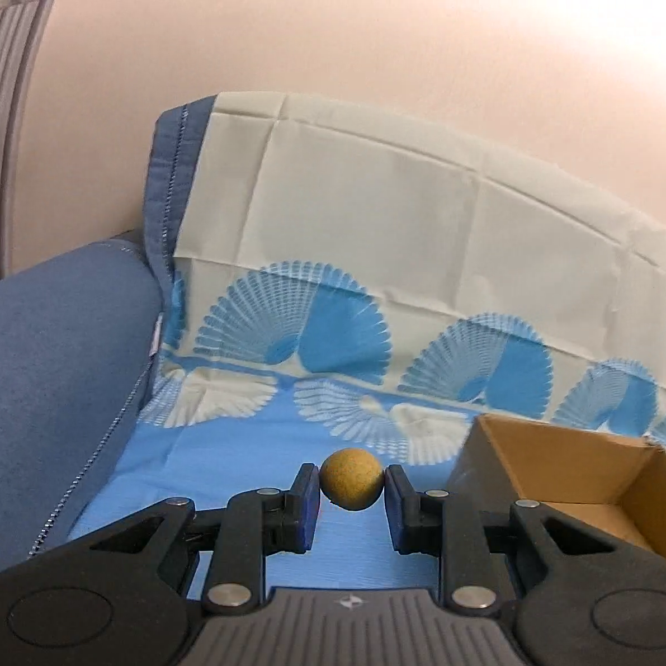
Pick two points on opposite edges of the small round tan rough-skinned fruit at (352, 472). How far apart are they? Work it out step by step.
True size ≈ 2.3 cm
Opposite edges: (352, 448), (352, 511)
Apparent size = 511 - 448 = 63 px
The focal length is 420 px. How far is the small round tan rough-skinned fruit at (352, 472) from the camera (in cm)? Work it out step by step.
Distance = focal length * true size / apparent size = 420 * 2.3 / 63 = 15.3 cm
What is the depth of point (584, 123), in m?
0.653
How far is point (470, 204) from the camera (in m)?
0.569
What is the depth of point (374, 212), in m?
0.553
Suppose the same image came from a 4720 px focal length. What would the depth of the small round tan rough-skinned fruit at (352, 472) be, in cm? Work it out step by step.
Distance = focal length * true size / apparent size = 4720 * 2.3 / 63 = 172.3 cm
